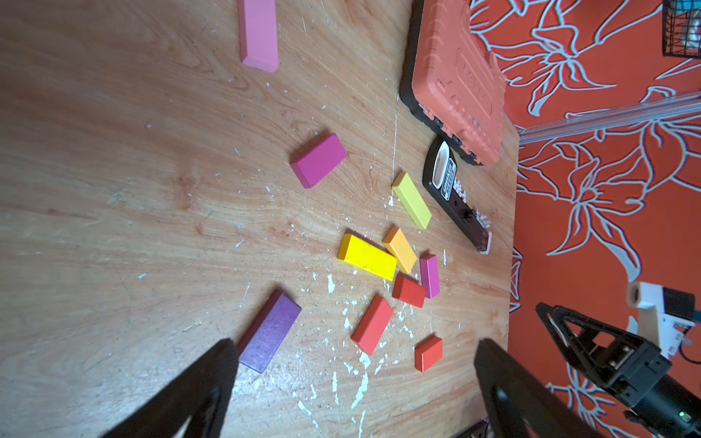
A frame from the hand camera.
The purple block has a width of 32mm.
